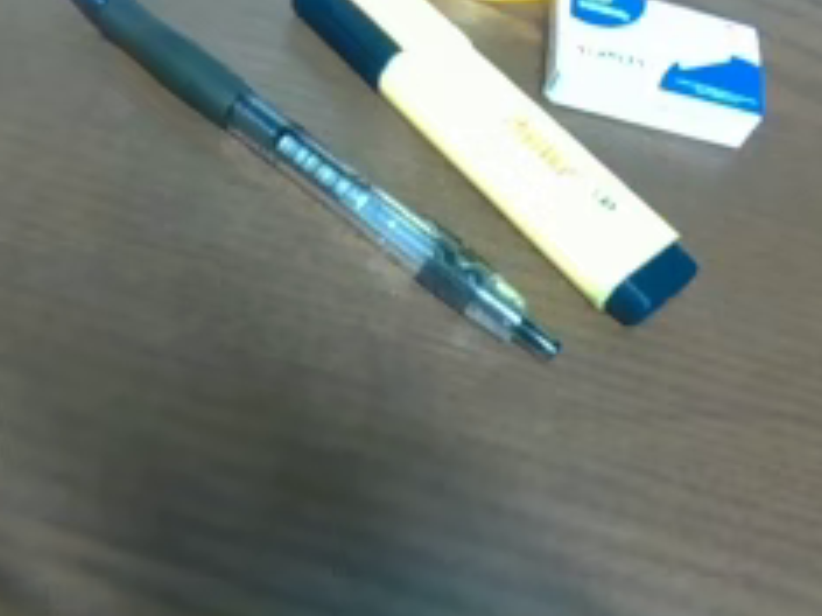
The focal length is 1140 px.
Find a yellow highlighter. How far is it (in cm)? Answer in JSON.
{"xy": [547, 183], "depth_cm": 25.3}
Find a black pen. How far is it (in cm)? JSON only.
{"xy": [197, 78], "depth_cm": 25.4}
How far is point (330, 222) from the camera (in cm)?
25.1
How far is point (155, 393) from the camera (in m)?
0.220
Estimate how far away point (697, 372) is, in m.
0.250
